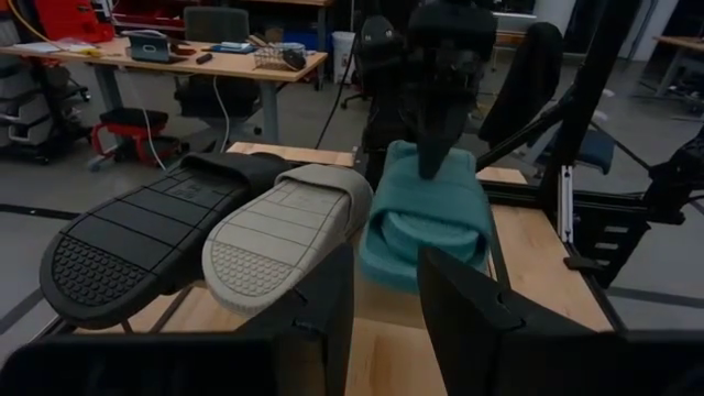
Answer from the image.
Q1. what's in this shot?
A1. A robot gripper's wrist view of three slide sandals, one black, one light grey or beige and one teal, with another robot arm over the teal one and desks behind.

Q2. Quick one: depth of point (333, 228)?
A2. 35 centimeters

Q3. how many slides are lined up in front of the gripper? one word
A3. Three

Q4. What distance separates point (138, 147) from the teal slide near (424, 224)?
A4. 294 centimeters

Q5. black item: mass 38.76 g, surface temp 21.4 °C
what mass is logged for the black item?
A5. The logged mass is 38.76 g.

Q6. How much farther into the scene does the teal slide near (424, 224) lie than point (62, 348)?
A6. 24 centimeters

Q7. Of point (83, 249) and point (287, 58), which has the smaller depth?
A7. point (83, 249)

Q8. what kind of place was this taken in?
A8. A lab or workshop

